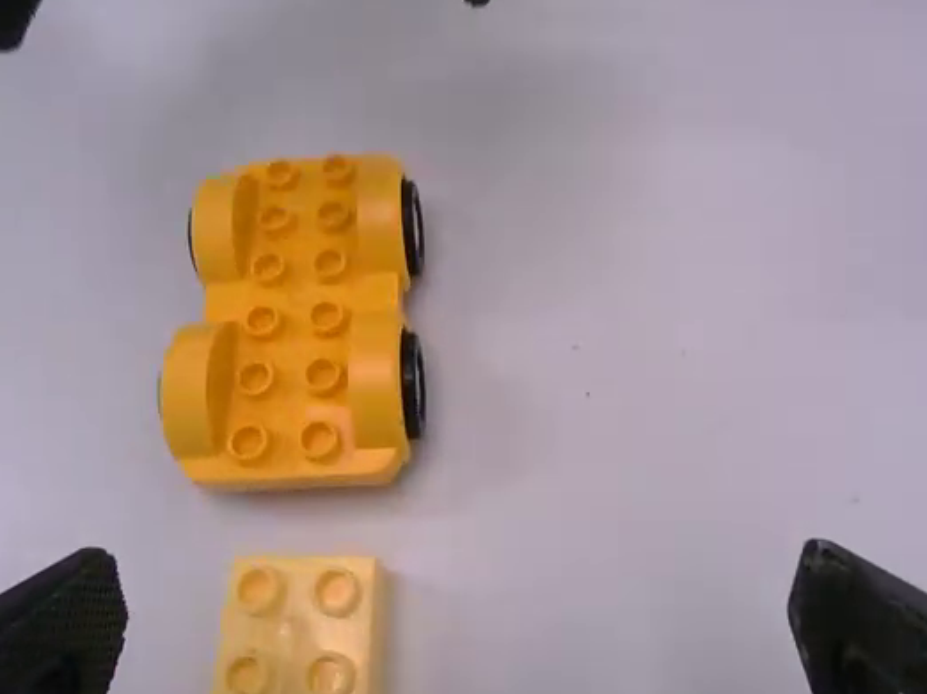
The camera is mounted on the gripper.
The side of the gripper that the yellow plastic block near (302, 618) is on is the left.
Moving straight along its axis, the tool tip reaches the level of the yellow plastic block near (302, 618) after 3.6 cm.
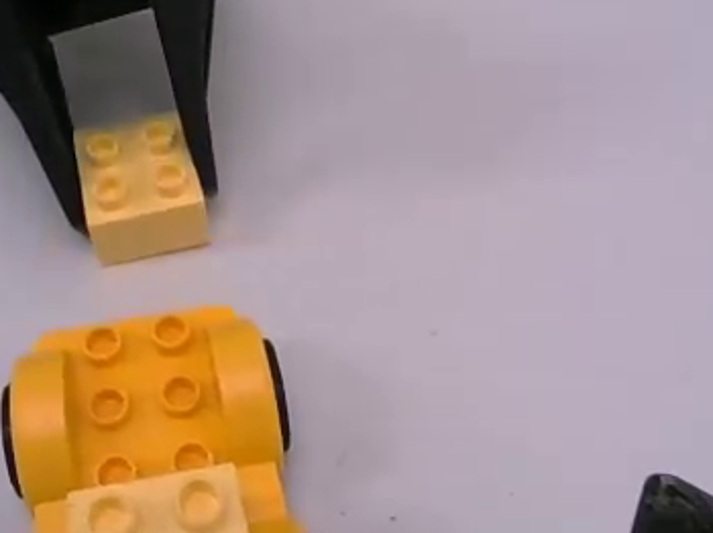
The side of the gripper that the yellow plastic block near (143, 198) is on is the left.
Moving straight along its axis, the tool tip reaches the level of the yellow plastic block near (143, 198) after 12.9 cm.
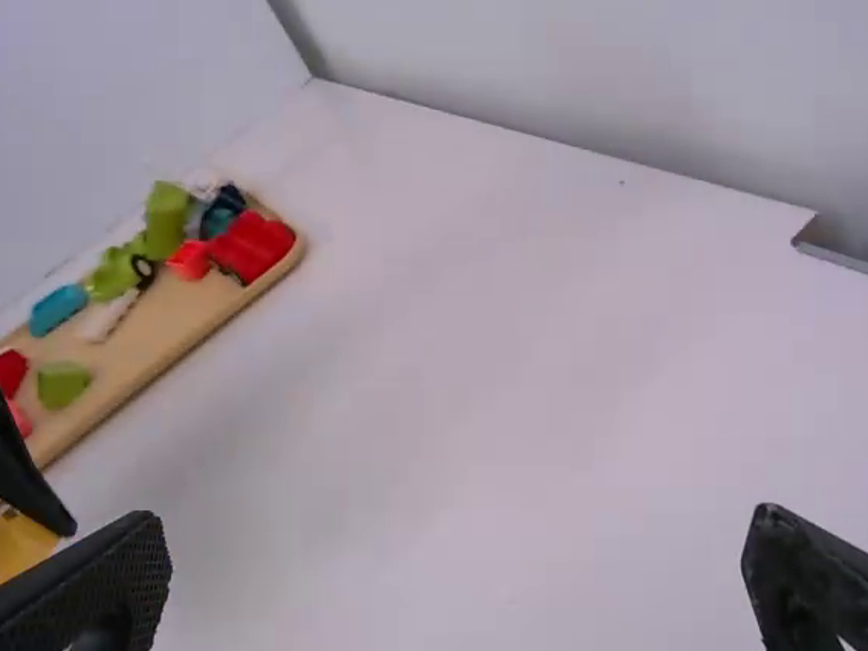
The side of the gripper that the yellow block near (14, 544) is on is the left.
Moving straight along its axis, the tool tip reaches the level of the yellow block near (14, 544) after 9.7 cm.
